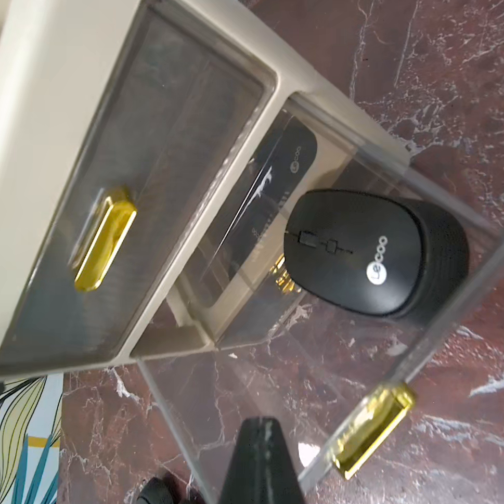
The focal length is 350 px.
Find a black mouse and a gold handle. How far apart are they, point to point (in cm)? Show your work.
Black mouse: pixel (378, 252), depth ≈ 16.3 cm
Gold handle: pixel (111, 220), depth ≈ 14.9 cm
Gap in the image plane ≈ 11.9 cm
Depth gap = 16.3 - 14.9 = 1.4 cm
Total distance = √(gap in the image plane² + depth gap²) = √(11.9² + 1.4²) = 12.0 cm
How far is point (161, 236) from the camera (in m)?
0.18
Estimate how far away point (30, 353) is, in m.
0.18
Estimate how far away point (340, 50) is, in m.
0.33
